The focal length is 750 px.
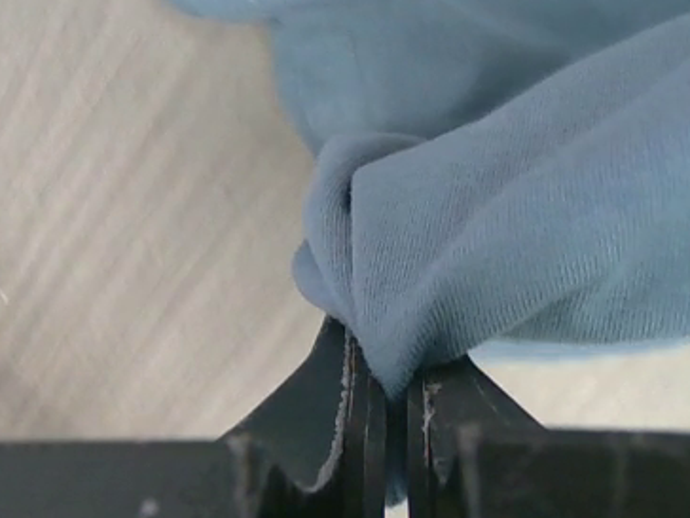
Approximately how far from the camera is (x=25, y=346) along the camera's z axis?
13.26 inches

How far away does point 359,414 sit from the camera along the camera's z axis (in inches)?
3.48

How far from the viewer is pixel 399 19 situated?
24.7cm

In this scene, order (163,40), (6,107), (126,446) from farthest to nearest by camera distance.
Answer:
(6,107)
(163,40)
(126,446)

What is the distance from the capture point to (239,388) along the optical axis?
0.31 m

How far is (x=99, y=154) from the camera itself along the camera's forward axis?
11.70 inches

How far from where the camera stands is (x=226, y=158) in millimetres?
283

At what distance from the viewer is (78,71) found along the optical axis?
288 millimetres

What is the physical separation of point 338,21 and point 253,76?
38mm

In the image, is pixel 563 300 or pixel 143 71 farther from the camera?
pixel 143 71

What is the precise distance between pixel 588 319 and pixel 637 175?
0.03m

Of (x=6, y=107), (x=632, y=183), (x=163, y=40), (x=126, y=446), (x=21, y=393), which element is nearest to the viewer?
(x=126, y=446)

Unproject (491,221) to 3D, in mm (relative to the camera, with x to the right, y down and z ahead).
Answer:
(23, -6, 117)

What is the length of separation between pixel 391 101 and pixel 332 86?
0.02 meters

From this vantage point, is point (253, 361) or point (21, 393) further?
point (21, 393)

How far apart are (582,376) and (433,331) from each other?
0.585 feet

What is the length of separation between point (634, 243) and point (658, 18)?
14.4 cm

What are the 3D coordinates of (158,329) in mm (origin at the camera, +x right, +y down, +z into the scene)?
(-76, 28, 316)

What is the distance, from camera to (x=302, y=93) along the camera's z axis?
26.5 centimetres

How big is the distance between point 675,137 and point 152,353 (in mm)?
250

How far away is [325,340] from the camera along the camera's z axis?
117mm

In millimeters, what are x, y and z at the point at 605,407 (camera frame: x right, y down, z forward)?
(97, 55, 273)
